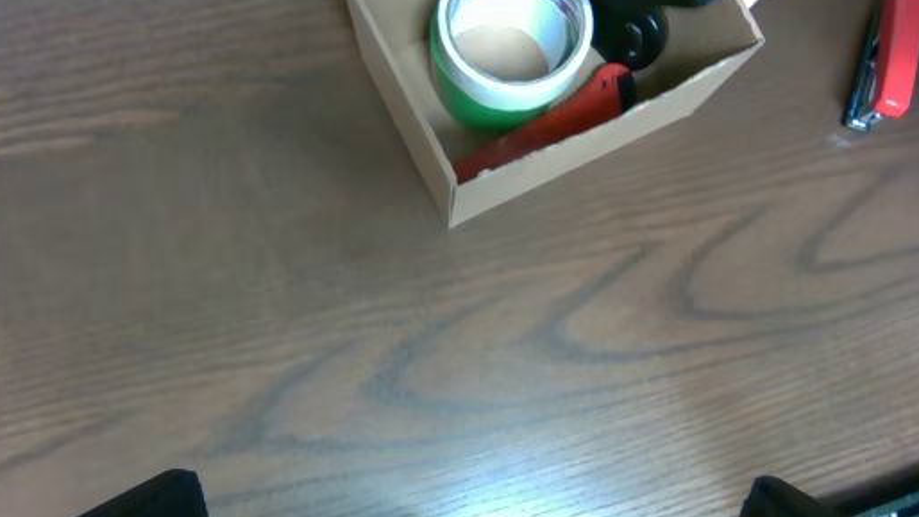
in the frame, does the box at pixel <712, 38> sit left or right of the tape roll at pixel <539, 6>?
Right.

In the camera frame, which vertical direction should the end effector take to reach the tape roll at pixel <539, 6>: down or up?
Up.

